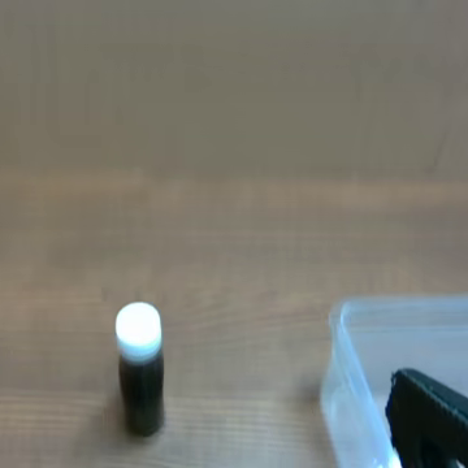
- If you guide a person sharing the camera's view toward the whitish cap near (137, 320) by clock directions, with 12 straight ahead, is it closer to 3 o'clock or 9 o'clock?
- 9 o'clock
- Suppose a toy car drives from the whitish cap near (137, 320) straight to the photo's left side. Does it have to cross the middle of the photo?
- no
